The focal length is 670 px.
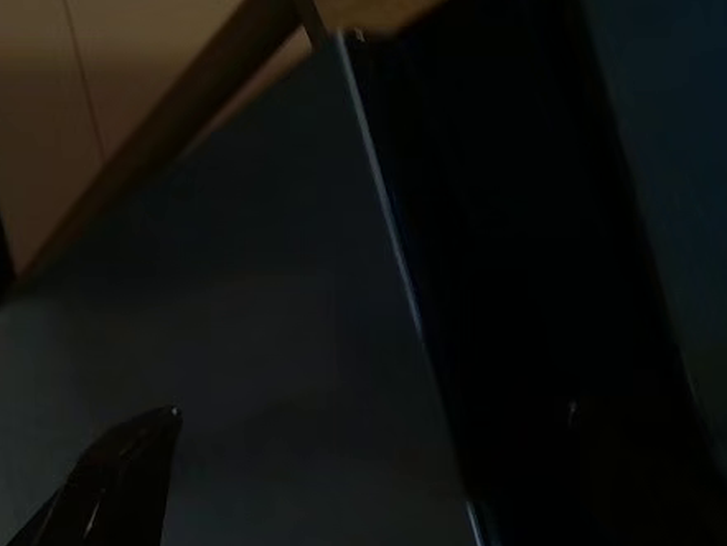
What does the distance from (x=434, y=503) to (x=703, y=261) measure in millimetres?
65

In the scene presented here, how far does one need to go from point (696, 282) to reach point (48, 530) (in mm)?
91

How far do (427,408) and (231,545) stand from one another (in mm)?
55

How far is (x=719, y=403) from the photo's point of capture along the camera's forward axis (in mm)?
89

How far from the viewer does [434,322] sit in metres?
0.130

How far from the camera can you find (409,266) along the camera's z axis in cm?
13.2

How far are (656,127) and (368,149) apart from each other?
0.183 ft

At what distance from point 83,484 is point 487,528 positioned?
0.072 meters

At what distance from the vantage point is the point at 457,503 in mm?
123

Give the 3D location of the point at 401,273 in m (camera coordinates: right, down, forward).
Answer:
(0.007, 0.000, 0.132)

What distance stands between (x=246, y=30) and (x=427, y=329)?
0.382 meters

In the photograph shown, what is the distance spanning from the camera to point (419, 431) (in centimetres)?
12.9

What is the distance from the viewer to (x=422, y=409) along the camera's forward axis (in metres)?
0.128

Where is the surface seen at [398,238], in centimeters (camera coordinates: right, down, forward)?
(0.6, -0.7, 13.4)

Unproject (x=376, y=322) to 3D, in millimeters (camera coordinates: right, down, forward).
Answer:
(2, 10, 136)

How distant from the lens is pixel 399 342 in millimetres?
133

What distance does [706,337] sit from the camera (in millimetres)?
93

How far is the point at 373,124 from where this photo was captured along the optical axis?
140 millimetres
